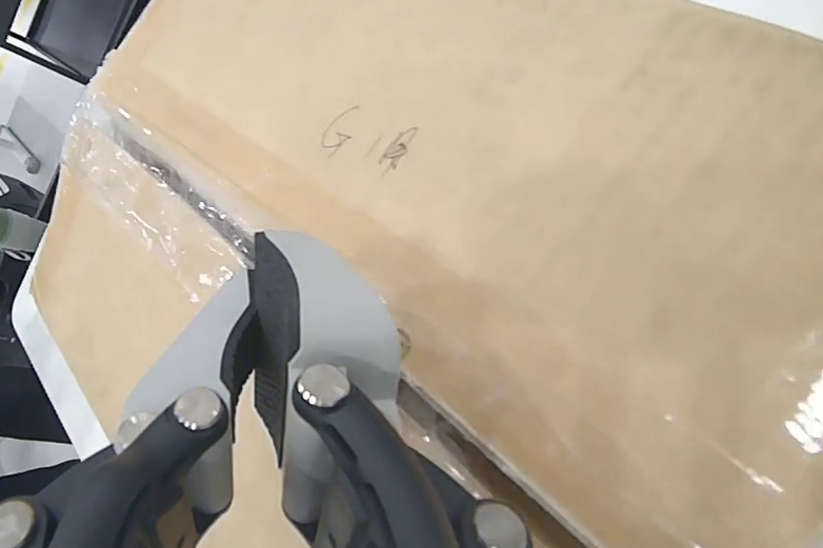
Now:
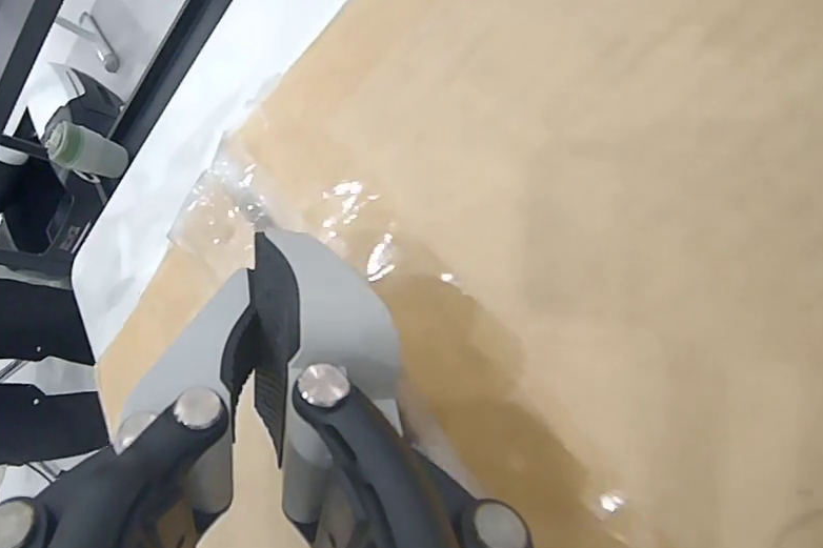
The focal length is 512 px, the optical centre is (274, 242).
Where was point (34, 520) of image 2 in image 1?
on the gripper
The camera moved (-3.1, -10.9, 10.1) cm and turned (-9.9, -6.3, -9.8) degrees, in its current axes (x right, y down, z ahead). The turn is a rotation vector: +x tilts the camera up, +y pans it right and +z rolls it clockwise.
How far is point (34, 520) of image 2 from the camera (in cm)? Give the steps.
Match in image 1: it moves with the camera, so can't triangulate
Estimated depth ≈ 6.4 cm
